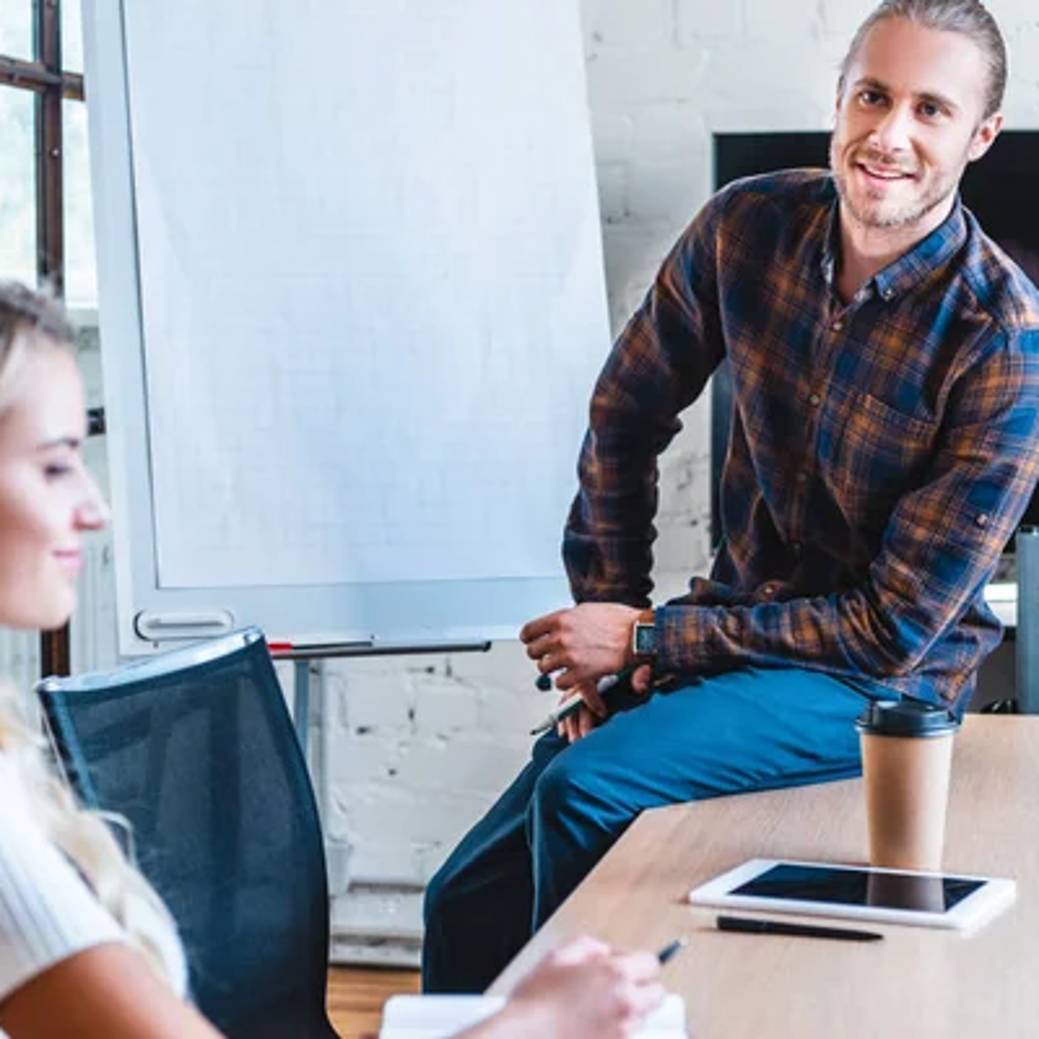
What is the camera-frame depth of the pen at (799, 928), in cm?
142.4
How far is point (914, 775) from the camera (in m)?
1.564
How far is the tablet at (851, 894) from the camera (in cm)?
150.3
